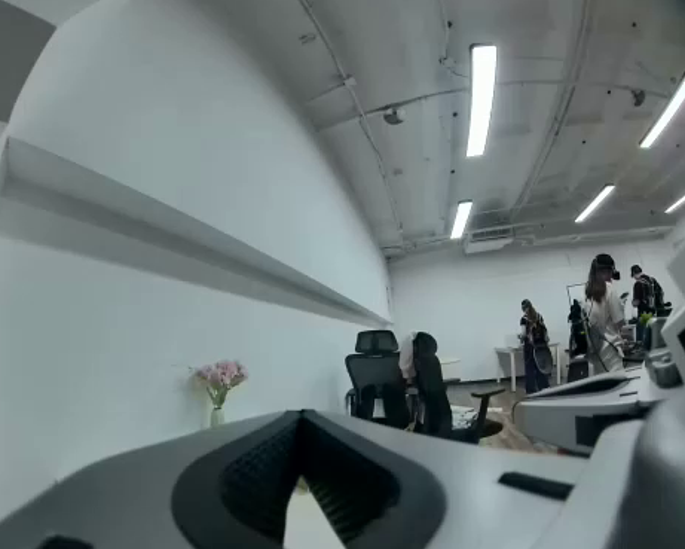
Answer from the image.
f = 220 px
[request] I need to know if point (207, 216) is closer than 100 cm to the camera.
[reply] yep
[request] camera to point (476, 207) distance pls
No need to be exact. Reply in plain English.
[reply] It's roughly 432 cm from the lens.
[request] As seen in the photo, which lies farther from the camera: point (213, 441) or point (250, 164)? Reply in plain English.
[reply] The more distant is point (250, 164).
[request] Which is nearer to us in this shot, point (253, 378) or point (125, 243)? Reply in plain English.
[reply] Looks like point (125, 243).
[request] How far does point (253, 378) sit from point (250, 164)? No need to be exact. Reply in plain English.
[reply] 96 cm
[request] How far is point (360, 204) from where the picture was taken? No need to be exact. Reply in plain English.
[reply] Point (360, 204) sits about 365 cm away.
